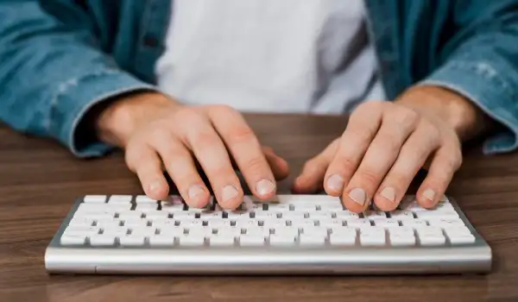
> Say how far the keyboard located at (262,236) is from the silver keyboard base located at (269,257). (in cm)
2.2 cm
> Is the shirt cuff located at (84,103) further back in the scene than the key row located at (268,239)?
Yes
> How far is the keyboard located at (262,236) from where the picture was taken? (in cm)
76.7 cm
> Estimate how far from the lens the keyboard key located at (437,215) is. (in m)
0.815 m
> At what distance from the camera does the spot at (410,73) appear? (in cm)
123.9 cm
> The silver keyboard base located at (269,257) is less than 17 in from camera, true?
No
